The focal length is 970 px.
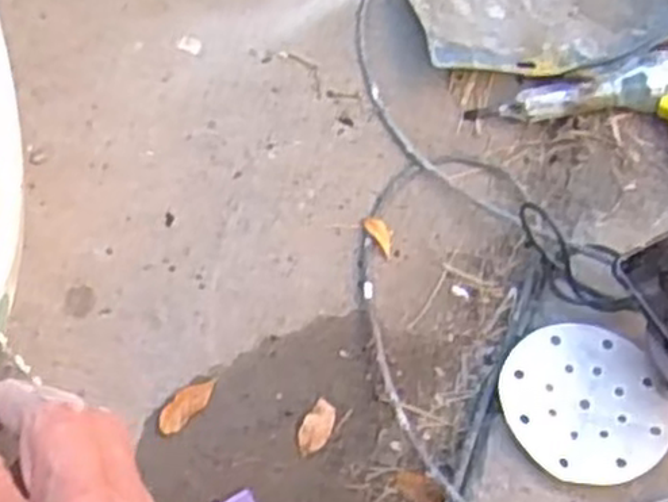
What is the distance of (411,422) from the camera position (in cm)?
83.7

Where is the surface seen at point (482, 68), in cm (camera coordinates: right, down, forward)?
(14.8, -18.2, 95.6)

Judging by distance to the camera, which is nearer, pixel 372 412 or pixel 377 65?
pixel 372 412

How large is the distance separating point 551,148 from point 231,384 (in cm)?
39.3

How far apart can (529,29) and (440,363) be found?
373mm

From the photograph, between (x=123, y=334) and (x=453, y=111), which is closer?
(x=123, y=334)

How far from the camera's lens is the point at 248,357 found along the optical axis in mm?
849

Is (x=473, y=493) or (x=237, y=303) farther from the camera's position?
(x=237, y=303)

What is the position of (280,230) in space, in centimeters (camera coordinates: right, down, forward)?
(-5.0, -1.9, 90.2)

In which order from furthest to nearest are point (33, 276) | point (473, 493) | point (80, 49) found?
point (80, 49), point (33, 276), point (473, 493)

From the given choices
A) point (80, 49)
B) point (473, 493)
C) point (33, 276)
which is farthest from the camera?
point (80, 49)

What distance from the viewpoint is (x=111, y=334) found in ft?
2.765

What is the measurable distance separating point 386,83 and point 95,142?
29.3cm

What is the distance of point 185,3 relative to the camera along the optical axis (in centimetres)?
99.3

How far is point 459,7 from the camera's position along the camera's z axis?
3.249ft

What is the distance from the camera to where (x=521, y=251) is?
91.7cm

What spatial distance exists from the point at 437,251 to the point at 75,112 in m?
0.370

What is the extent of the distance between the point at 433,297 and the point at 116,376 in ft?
0.955

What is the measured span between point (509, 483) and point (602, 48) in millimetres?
461

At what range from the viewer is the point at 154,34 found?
0.974 meters

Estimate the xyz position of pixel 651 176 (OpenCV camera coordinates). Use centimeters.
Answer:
(30.4, -7.1, 92.0)

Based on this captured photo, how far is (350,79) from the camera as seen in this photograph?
97.4 cm

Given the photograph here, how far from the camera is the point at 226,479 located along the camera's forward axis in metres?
0.805
